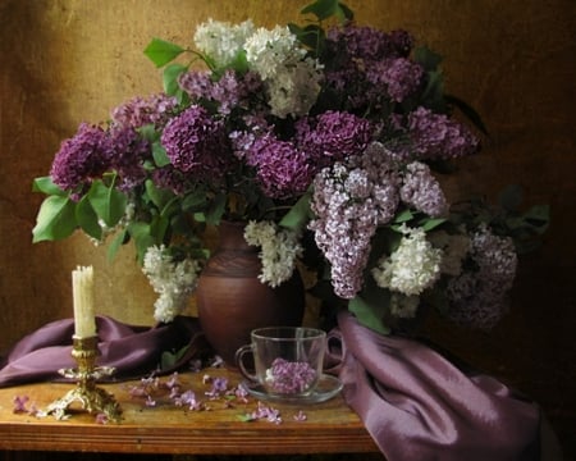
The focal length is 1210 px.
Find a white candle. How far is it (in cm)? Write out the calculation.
Pixel: (83, 302)
Edges: (82, 268), (85, 337)
Size in pixels = sqrt((85 - 82)^2 + (337 - 268)^2) = 69 px
Actual size ≈ 8.5 cm
Distance = focal length * actual size / size in pixels = 1210 * 8.5 / 69 = 149.1 cm
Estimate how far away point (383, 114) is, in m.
1.644
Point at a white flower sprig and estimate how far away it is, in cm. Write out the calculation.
Pixel: (169, 282)
Edges: (163, 245), (173, 319)
Size in pixels = sqrt((173 - 163)^2 + (319 - 245)^2) = 75 px
Actual size ≈ 10.6 cm
Distance = focal length * actual size / size in pixels = 1210 * 10.6 / 75 = 171.0 cm
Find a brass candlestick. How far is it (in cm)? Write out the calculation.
Pixel: (86, 383)
Edges: (83, 338), (90, 412)
Size in pixels = sqrt((90 - 83)^2 + (412 - 338)^2) = 74 px
Actual size ≈ 9.2 cm
Distance = focal length * actual size / size in pixels = 1210 * 9.2 / 74 = 150.4 cm
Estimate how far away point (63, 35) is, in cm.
189.0
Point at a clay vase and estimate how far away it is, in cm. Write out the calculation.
Pixel: (242, 295)
Edges: (228, 222), (234, 366)
Size in pixels = sqrt((234 - 228)^2 + (366 - 222)^2) = 144 px
Actual size ≈ 19.6 cm
Distance = focal length * actual size / size in pixels = 1210 * 19.6 / 144 = 164.7 cm
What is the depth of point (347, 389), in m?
1.551
